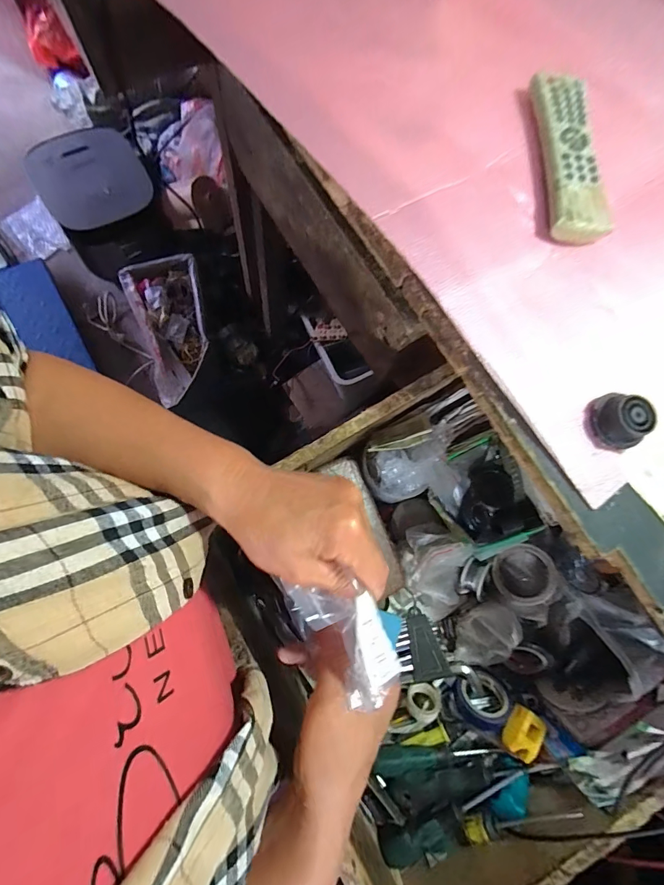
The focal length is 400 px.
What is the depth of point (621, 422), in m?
0.271
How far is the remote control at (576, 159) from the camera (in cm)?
33.6
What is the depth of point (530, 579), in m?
0.408
